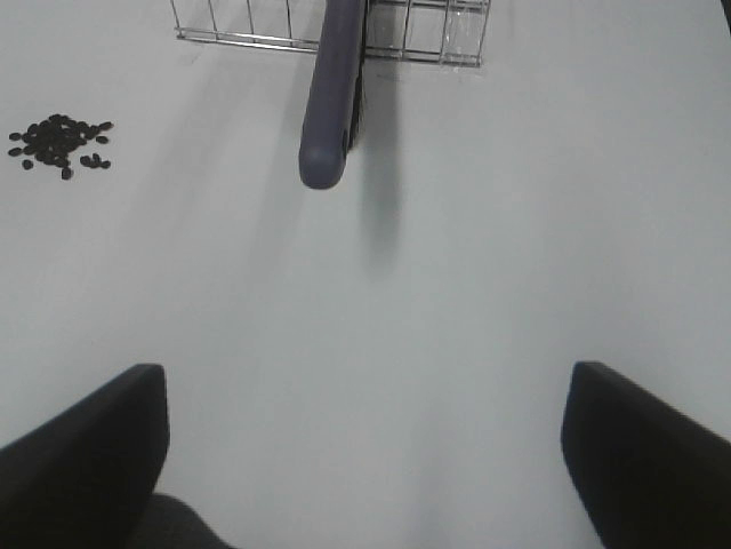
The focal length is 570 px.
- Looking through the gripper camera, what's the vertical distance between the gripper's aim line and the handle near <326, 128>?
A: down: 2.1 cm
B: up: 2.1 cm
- B
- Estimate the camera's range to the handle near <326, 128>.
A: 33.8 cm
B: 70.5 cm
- A
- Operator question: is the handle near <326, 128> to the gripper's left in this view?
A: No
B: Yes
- B
